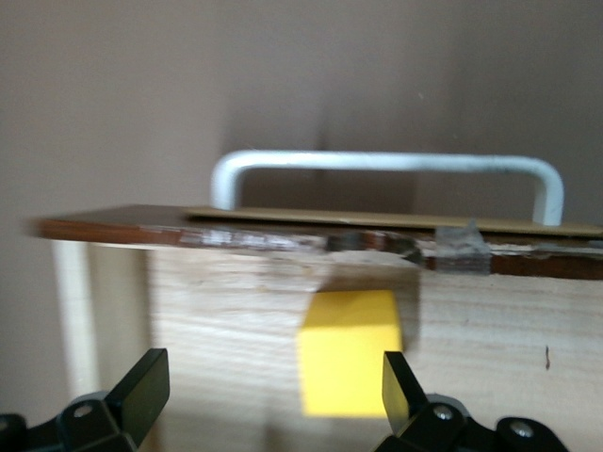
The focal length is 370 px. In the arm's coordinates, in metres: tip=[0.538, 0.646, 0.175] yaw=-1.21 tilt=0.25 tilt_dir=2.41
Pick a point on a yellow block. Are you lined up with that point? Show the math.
Yellow block: at (346, 333)
Going straight down, the gripper lands at: (306, 304)
Gap right in the picture ≈ 0.027 m
Gap up in the picture ≈ 0.003 m
Picture right, in the arm's axes = (cos(yaw), sin(yaw)) = (cos(-1.21), sin(-1.21)) = (0.353, -0.936)
Picture up, in the arm's axes = (-sin(yaw), cos(yaw)) = (0.936, 0.353)
Move = gap right × picture right + gap up × picture up = 0.027 × (0.353, -0.936) + 0.003 × (0.936, 0.353) = (0.012, -0.024) m
Goal = tip + move = (0.538, 0.646) + (0.012, -0.024) = (0.550, 0.622) m
Length of the move = √(0.012² + (-0.024)²) = 0.027 m
Lined up (within 0.02 m)? 0.027 ≥ 0.02, so no
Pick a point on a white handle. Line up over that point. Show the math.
White handle: at (547, 214)
Going straight down, the gripper lands at: (306, 304)
Gap right in the picture ≈ 0.118 m
Gap up in the picture ≈ 0.062 m
Picture right, in the arm's axes = (cos(yaw), sin(yaw)) = (cos(-1.21), sin(-1.21)) = (0.353, -0.936)
Picture up, in the arm's axes = (-sin(yaw), cos(yaw)) = (0.936, 0.353)
Move = gap right × picture right + gap up × picture up = 0.118 × (0.353, -0.936) + 0.062 × (0.936, 0.353) = (0.100, -0.089) m
Goal = tip + move = (0.538, 0.646) + (0.100, -0.089) = (0.638, 0.557) m
Length of the move = √(0.100² + (-0.089)²) = 0.134 m
Lined up before the move (within 0.02 m)? 0.134 ≥ 0.02, so no
